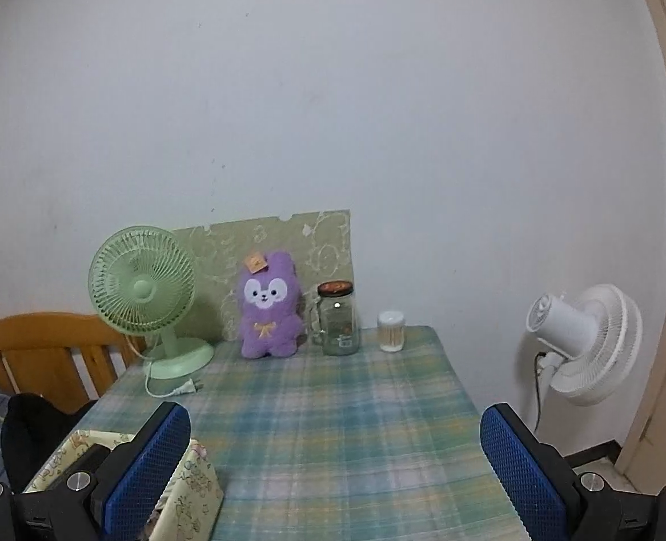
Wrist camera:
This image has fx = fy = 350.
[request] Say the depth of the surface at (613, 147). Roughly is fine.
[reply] 705 millimetres.
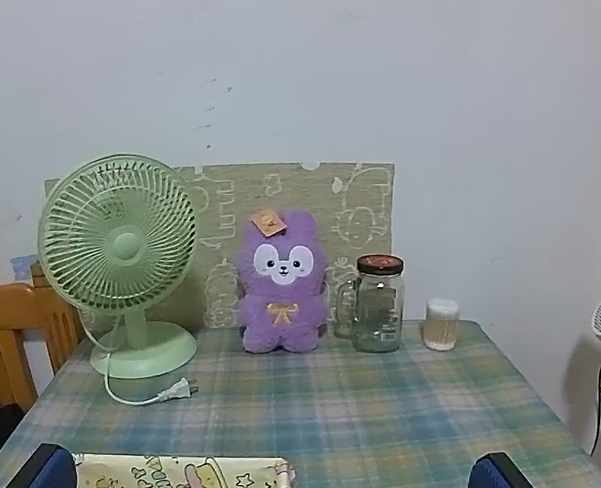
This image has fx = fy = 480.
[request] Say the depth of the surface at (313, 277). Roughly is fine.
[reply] 737 millimetres.
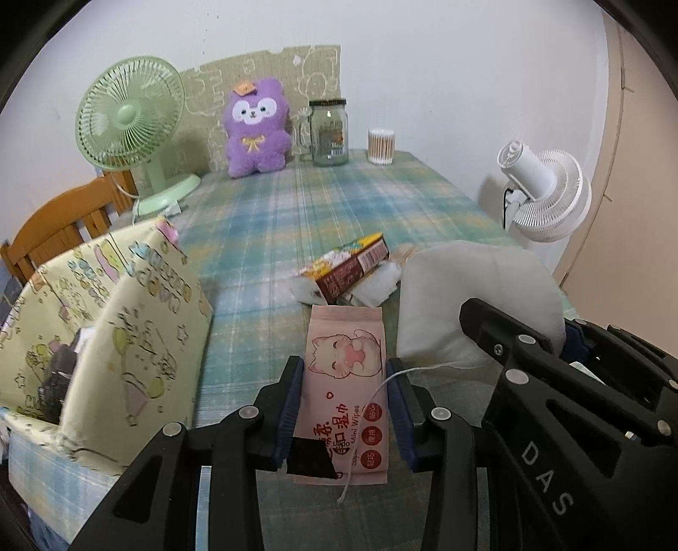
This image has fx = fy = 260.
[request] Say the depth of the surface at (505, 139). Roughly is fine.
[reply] 565 millimetres.
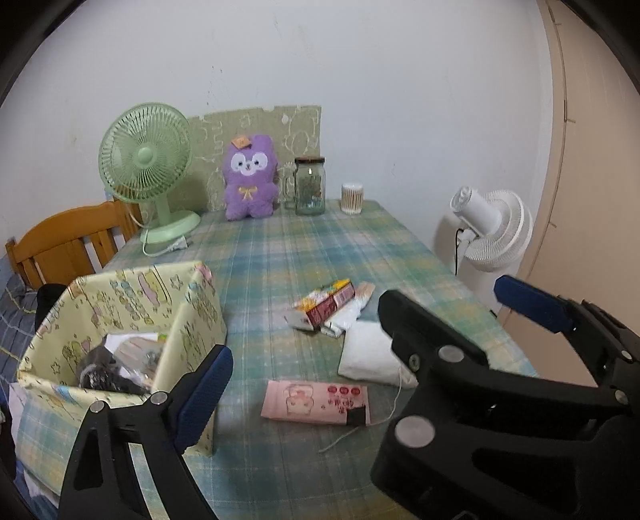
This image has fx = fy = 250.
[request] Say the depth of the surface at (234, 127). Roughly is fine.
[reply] 529 millimetres.
